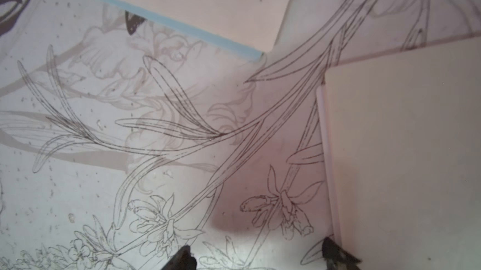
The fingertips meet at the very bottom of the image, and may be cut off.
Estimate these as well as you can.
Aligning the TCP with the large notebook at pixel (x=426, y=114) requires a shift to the right.
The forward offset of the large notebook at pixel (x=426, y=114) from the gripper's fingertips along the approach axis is 0.02 meters.
